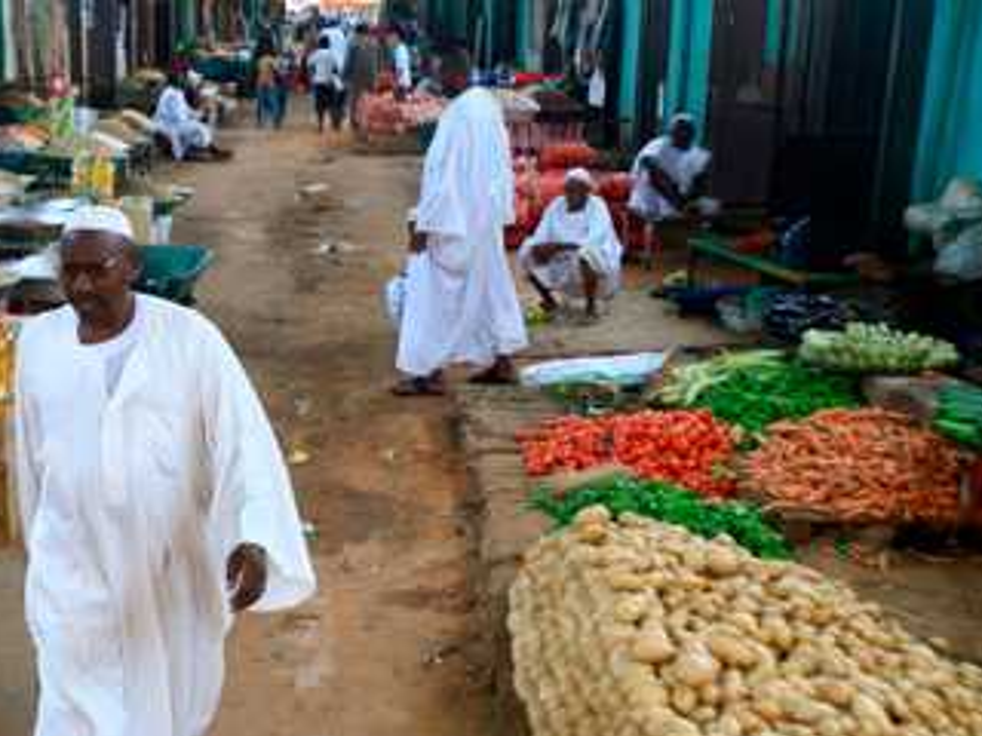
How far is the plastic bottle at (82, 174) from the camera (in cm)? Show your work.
Endpoints: (82, 153), (79, 196)
Physical span ≈ 33.8 cm
Span in pixels = sqrt((82 - 79)^2 + (196 - 153)^2) = 43 px
Focal length ≈ 1540 px
Distance = focal length * physical span / span in pixels = 1540 * 33.8 / 43 = 1210.5 cm
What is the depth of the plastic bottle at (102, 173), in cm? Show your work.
Endpoints: (104, 151), (102, 202)
Physical span ≈ 38.6 cm
Span in pixels = sqrt((104 - 102)^2 + (202 - 151)^2) = 51 px
Distance = focal length * physical span / span in pixels = 1540 * 38.6 / 51 = 1165.6 cm
